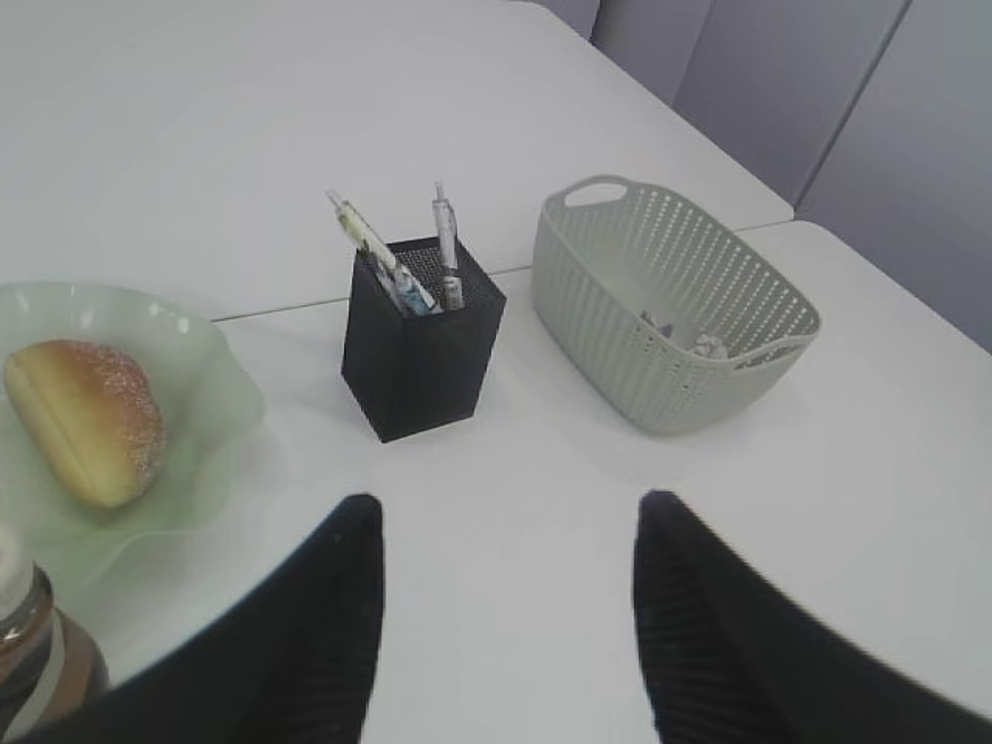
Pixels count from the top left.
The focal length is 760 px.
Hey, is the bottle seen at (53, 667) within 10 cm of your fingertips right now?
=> no
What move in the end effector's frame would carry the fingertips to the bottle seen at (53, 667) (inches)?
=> left by 6.0 in, down by 4.8 in, forward by 4.0 in
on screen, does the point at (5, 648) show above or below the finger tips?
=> below
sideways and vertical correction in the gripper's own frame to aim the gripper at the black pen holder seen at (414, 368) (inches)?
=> left by 2.2 in, down by 4.2 in
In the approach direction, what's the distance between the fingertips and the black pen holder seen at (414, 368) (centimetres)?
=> 32.5 cm
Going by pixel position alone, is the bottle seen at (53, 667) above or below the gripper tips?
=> below
